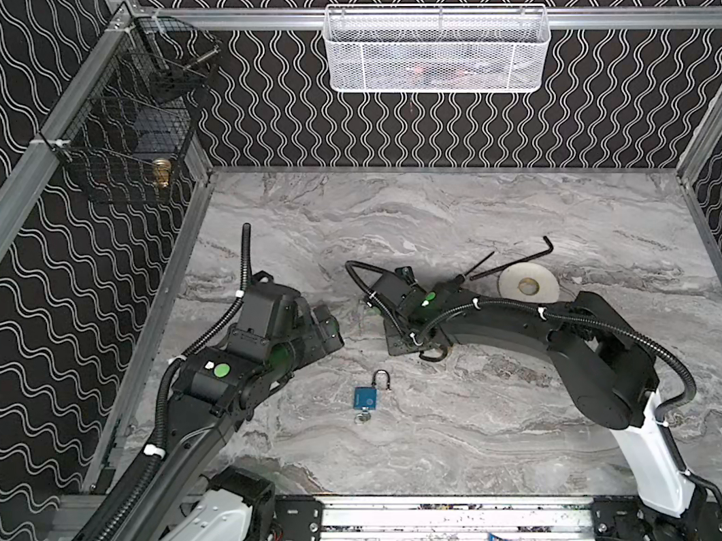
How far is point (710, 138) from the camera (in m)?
1.151
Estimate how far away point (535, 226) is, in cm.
112.2
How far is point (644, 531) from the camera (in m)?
0.748
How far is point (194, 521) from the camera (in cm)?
58.7
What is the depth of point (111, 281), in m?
0.907
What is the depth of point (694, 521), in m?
0.643
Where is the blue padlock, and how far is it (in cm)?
(365, 398), 87.1 cm
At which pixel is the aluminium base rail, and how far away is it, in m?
(365, 529), 0.769 m
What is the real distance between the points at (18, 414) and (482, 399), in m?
0.685
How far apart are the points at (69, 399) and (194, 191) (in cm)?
57.3
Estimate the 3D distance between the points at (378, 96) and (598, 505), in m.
0.865
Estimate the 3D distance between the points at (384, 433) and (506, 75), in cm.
65.4
